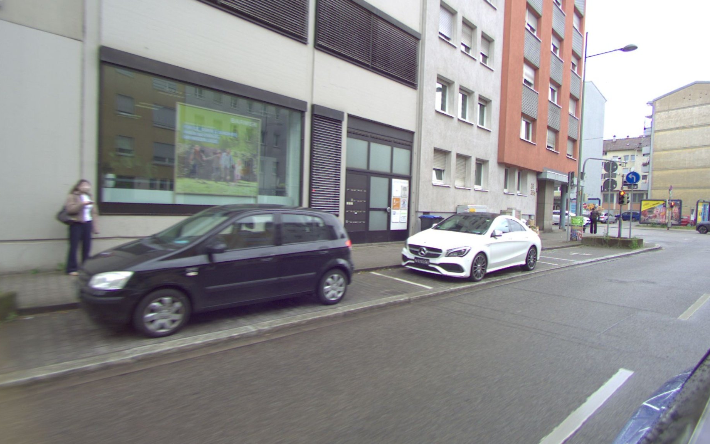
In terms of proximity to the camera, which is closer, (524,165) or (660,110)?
(524,165)

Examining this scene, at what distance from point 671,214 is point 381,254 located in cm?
4877

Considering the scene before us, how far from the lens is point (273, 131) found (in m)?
13.7

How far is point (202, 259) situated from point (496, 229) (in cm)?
652

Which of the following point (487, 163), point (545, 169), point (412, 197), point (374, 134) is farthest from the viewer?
point (545, 169)

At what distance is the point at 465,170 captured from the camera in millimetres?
17021

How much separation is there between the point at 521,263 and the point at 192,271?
26.3ft

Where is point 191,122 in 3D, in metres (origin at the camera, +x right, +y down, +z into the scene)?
(-3.67, -2.14, 8.48)

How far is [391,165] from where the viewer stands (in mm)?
13329

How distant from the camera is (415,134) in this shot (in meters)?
14.1

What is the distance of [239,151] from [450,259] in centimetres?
556

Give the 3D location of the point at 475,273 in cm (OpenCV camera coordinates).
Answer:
(251, 102, 808)

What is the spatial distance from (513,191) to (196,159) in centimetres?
1647

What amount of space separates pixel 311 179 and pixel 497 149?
11.5 meters

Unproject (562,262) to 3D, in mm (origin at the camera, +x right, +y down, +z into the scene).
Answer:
(6227, 1164, 11657)

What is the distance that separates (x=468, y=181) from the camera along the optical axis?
17.1 m

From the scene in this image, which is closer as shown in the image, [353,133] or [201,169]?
[201,169]

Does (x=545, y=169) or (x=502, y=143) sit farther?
(x=545, y=169)

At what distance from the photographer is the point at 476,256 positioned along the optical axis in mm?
8170

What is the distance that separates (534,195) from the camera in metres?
22.1

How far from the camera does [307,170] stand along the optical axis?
10.6 metres

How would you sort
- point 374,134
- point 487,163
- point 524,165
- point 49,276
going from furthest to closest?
point 524,165
point 487,163
point 374,134
point 49,276

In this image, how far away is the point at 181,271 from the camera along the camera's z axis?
4.32m
